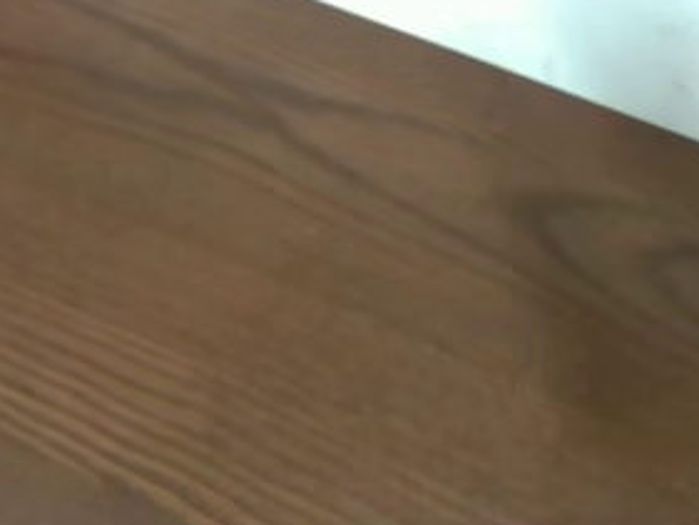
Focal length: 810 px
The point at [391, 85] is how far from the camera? 569 mm, roughly.
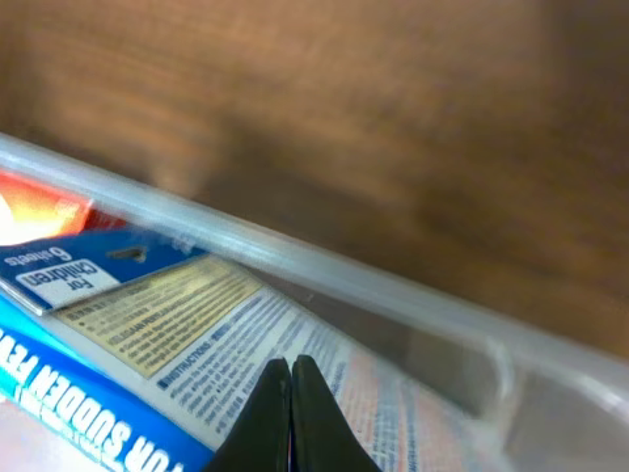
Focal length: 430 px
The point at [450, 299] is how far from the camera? 189 mm, roughly.
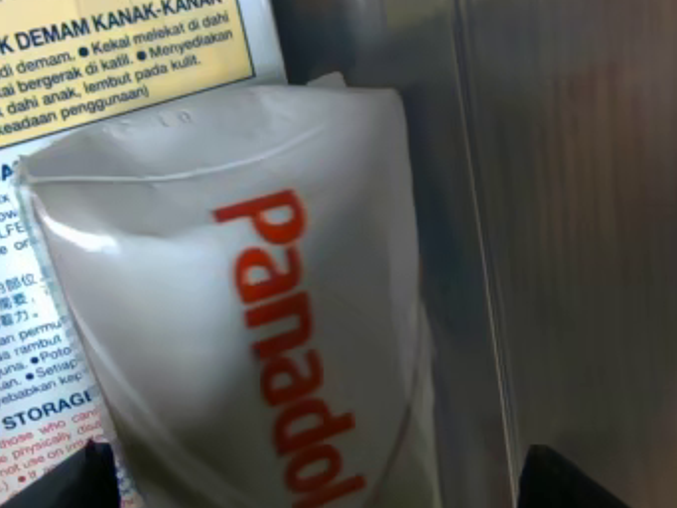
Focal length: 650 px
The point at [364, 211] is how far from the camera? 83 mm, roughly.
